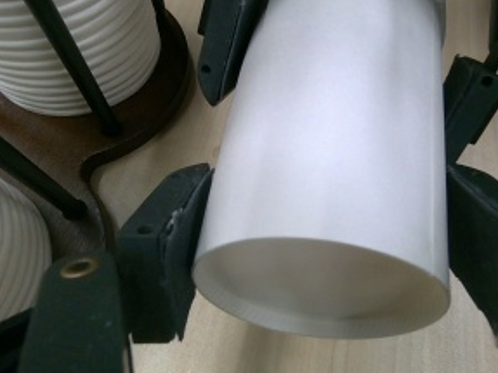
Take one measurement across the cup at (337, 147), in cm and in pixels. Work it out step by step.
Real size ~ 4.9 cm
Edges: (221, 147), (445, 147)
Size in the image = 445 - 221 = 224 px
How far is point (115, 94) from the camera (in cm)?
16.0
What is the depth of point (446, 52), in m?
0.216
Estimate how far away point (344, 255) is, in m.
0.064
